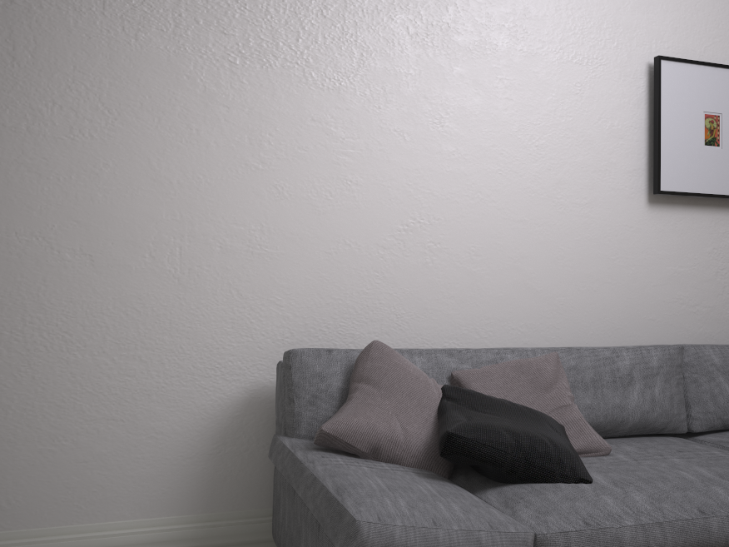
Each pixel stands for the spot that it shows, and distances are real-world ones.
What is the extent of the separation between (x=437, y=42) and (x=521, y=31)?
0.37m

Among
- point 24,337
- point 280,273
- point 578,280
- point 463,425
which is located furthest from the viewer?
point 578,280

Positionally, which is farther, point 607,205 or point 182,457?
point 607,205

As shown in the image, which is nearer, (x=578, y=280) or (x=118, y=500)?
(x=118, y=500)

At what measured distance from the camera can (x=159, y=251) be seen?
247 cm

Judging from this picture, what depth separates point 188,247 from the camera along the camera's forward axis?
2.50 metres

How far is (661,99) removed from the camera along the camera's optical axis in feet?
9.84

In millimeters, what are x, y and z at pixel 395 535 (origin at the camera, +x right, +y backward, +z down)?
(63, -1484, 524)

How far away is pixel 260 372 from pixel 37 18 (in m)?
1.35

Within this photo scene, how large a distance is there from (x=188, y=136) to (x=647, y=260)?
1.91 m

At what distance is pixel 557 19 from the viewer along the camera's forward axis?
9.62 feet

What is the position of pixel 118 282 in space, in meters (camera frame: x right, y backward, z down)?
(-0.80, -2.43, 0.03)

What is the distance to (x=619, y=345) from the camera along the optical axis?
3.01m

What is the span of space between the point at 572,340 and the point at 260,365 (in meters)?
1.25

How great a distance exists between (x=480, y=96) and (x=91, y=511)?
201cm

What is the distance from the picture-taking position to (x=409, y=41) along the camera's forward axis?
8.99 feet

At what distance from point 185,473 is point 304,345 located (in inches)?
22.7

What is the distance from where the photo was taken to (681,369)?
2679 millimetres

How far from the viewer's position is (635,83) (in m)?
3.04

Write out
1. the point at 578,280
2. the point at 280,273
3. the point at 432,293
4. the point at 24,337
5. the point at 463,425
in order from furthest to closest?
1. the point at 578,280
2. the point at 432,293
3. the point at 280,273
4. the point at 24,337
5. the point at 463,425

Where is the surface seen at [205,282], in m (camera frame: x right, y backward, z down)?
(-0.54, -2.51, 0.03)

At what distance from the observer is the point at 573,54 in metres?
2.95

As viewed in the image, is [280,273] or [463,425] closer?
[463,425]
